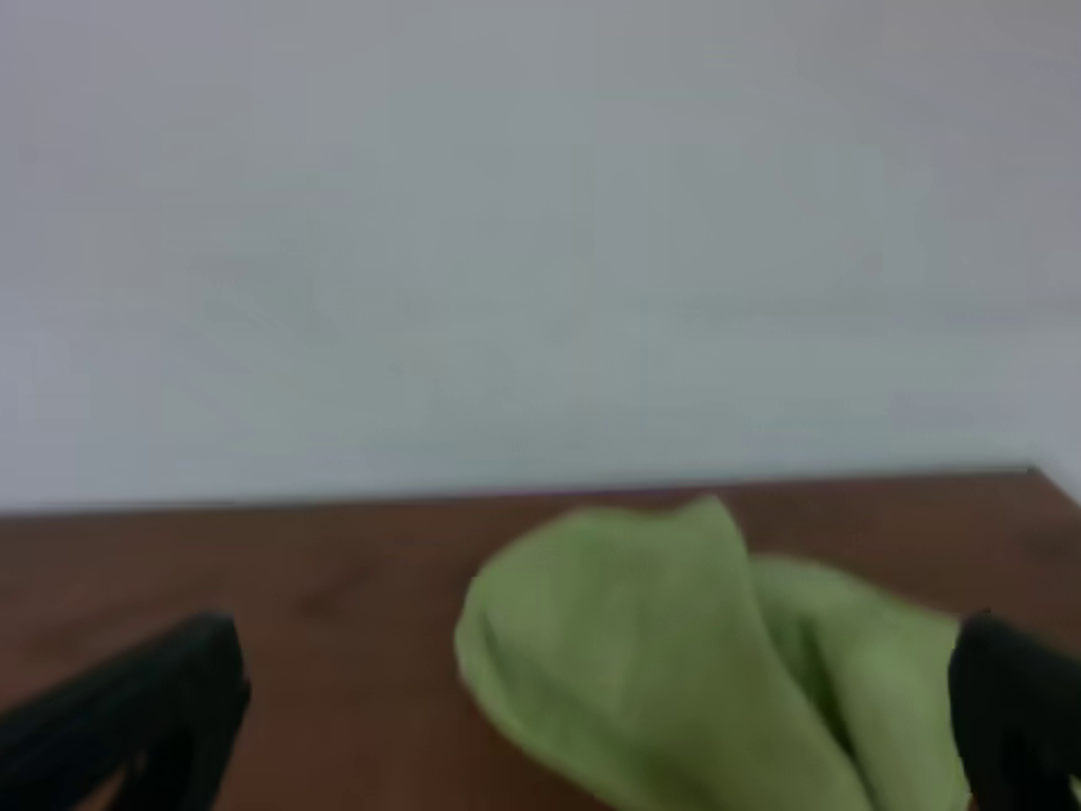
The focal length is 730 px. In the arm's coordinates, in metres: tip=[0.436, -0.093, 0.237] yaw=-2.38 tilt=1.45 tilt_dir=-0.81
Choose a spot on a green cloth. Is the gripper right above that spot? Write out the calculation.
Green cloth: at (629, 643)
Where the gripper would land: below the picture
Offset right in the picture ≈ 0.025 m
Offset up in the picture ≈ 0.174 m
Picture right, in the arm's axes = (cos(yaw), sin(yaw)) = (cos(-2.38), sin(-2.38)) = (-0.724, -0.690)
Picture up, in the arm's axes = (-sin(yaw), cos(yaw)) = (0.690, -0.724)
Move = offset right × picture right + offset up × picture up = 0.025 × (-0.724, -0.690) + 0.174 × (0.690, -0.724) = (0.102, -0.143) m
New position = tip + move = (0.436, -0.093) + (0.102, -0.143) = (0.538, -0.236) m
Distance to move = √(0.102² + (-0.143)²) = 0.176 m
Lined up (within 0.02 m)? 0.176 ≥ 0.02, so no
